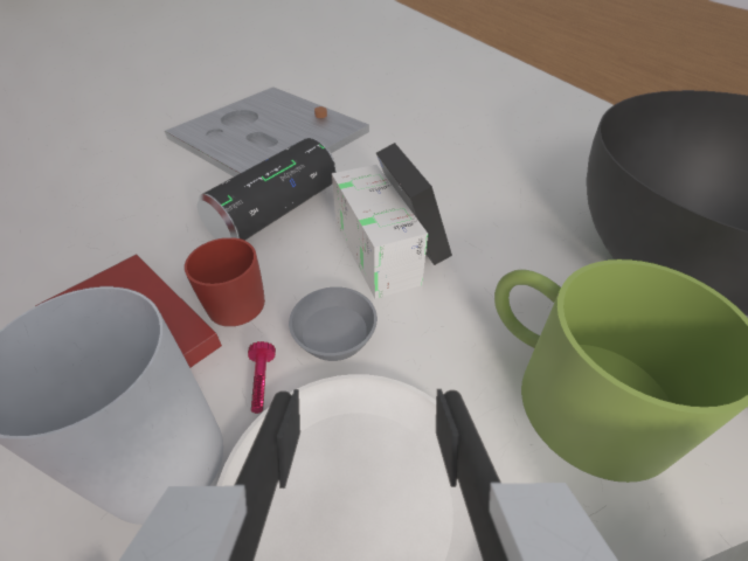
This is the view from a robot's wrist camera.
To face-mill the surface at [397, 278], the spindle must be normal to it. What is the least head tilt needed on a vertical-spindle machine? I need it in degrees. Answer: 90
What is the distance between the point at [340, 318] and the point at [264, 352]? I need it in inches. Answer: 2.5
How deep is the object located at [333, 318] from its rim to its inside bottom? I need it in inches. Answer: 0.5
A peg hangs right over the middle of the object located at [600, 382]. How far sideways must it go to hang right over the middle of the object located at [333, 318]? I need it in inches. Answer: 7.4
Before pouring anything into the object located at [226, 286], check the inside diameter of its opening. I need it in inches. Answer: 1.9
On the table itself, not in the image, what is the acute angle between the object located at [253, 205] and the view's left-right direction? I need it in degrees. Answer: 51
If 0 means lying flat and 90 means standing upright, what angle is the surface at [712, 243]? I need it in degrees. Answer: 86
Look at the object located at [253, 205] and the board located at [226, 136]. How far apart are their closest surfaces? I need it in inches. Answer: 0.5
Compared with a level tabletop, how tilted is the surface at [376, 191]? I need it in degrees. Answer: 0
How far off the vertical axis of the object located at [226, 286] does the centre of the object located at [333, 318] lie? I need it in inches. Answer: 3.4
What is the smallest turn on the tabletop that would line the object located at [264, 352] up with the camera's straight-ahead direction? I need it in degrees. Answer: 6
